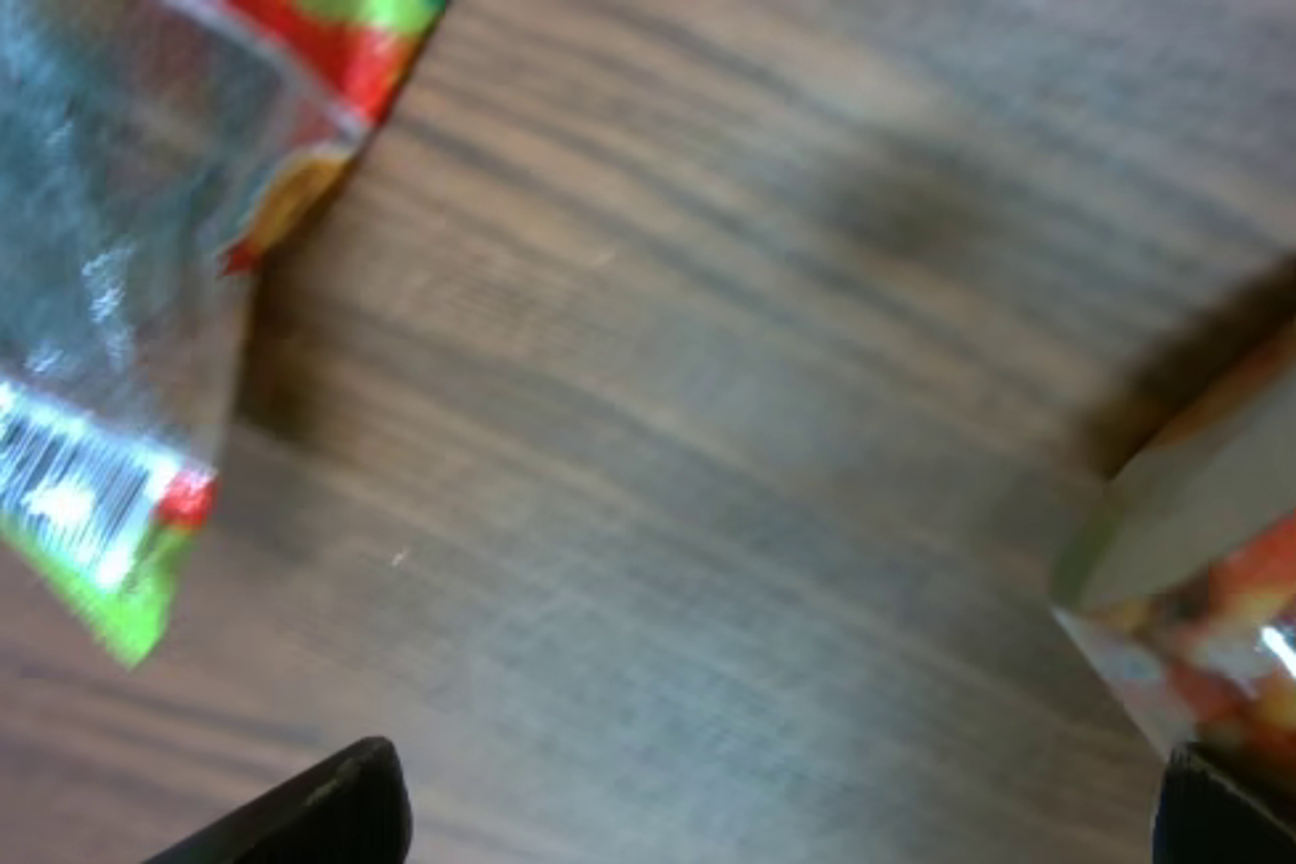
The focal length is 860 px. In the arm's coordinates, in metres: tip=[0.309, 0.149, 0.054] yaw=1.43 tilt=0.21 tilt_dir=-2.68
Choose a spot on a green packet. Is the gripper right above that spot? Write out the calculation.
Green packet: pixel (157, 120)
Spot straight below the gripper: (819, 578)
Gap right in the image ≈ -0.087 m
Gap up in the image ≈ 0.073 m
Image right, in the arm's axes = (cos(yaw), sin(yaw)) = (cos(1.43), sin(1.43)) = (0.140, 0.990)
Image up, in the arm's axes = (-sin(yaw), cos(yaw)) = (-0.990, 0.140)
Move = gap right × image right + gap up × image up = -0.087 × (0.140, 0.990) + 0.073 × (-0.990, 0.140) = (-0.084, -0.076) m
New position = tip + move = (0.309, 0.149) + (-0.084, -0.076) = (0.225, 0.073) m
Length of the move = √((-0.084)² + (-0.076)²) = 0.113 m
Lined up (within 0.02 m)? 0.113 ≥ 0.02, so no
